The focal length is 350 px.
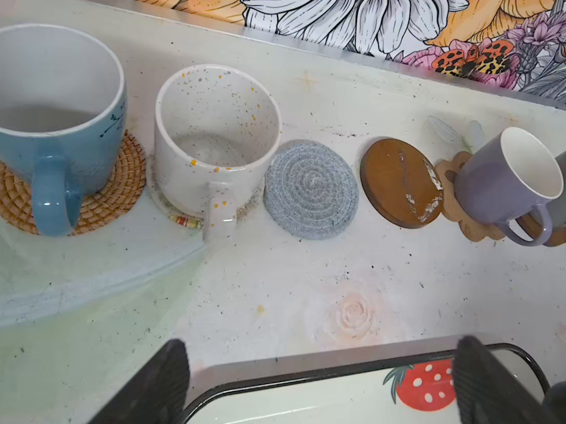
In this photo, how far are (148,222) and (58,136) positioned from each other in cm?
11.9

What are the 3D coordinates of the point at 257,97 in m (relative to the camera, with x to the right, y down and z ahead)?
(-0.020, -0.089, 0.282)

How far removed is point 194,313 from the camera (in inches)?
11.74

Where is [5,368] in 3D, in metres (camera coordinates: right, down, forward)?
(-0.171, 0.089, 0.257)

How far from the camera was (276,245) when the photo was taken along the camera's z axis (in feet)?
1.112

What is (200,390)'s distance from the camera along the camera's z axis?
28.0 centimetres

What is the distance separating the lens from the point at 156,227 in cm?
31.5

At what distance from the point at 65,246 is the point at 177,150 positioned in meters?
0.127

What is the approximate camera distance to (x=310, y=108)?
0.420 meters

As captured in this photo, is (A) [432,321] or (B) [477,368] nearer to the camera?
(B) [477,368]

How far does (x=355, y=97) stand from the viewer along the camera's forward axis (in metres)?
0.452

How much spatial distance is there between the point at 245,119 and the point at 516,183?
0.286 metres

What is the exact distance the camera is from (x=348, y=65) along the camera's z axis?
47.5cm

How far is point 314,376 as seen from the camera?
28.8cm

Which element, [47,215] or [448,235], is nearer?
[47,215]

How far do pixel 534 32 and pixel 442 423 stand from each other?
1.815 feet

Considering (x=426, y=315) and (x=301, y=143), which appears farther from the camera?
(x=301, y=143)
